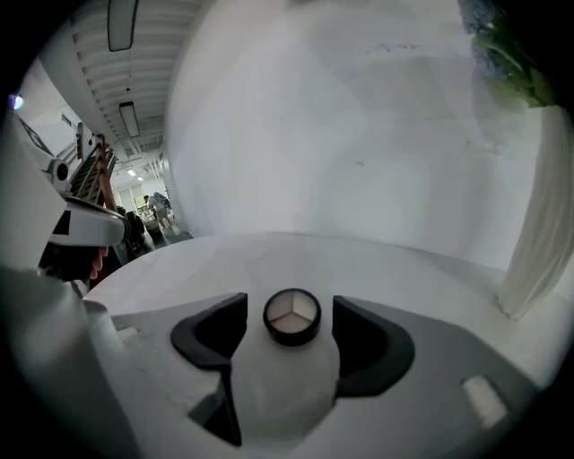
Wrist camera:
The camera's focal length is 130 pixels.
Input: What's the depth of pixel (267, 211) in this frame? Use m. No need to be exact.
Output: It's 0.38 metres away.
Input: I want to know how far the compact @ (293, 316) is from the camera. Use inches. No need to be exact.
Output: That's 4 inches.
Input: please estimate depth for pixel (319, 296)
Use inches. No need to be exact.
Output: The depth is 5 inches.
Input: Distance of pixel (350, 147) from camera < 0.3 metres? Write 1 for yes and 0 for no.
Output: 1
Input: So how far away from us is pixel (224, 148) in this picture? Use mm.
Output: The depth is 420 millimetres.
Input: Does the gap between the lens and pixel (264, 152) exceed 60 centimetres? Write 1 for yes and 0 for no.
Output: 0
